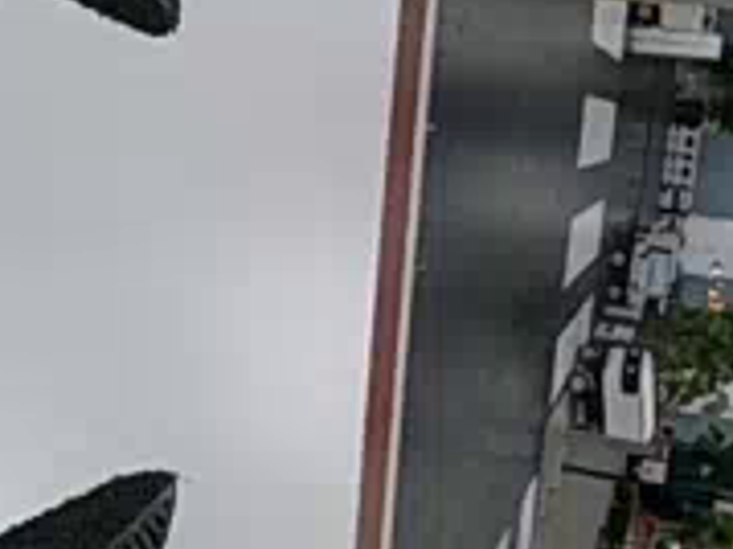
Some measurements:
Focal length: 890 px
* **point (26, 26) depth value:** 294 mm
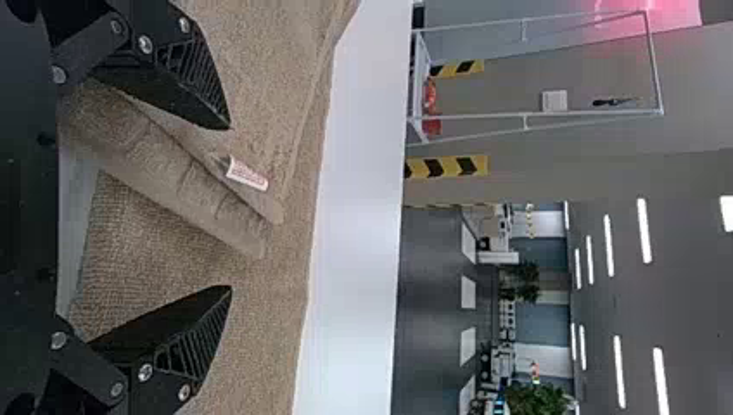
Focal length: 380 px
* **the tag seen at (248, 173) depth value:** 224 mm
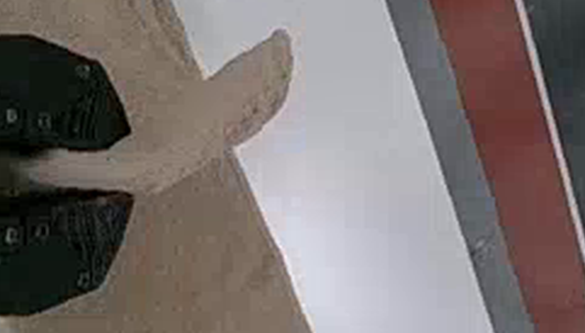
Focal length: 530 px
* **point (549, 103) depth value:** 3006 mm
